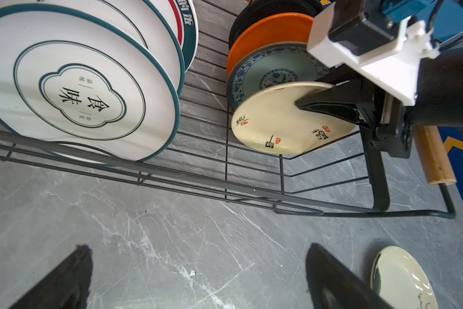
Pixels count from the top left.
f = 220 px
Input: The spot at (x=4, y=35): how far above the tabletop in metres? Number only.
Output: 0.135
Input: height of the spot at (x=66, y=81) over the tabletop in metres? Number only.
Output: 0.100
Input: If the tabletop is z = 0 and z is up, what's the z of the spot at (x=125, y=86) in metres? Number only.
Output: 0.113
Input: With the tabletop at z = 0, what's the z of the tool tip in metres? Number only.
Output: 0.202
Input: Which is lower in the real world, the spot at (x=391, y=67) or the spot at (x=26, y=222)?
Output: spot at (x=26, y=222)
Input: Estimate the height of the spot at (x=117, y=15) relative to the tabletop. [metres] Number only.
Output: 0.139
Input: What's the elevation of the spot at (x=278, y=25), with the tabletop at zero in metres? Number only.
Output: 0.129
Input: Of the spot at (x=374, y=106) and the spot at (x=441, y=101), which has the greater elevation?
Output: spot at (x=441, y=101)
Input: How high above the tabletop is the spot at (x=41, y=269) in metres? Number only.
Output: 0.000
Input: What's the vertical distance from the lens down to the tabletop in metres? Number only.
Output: 0.302
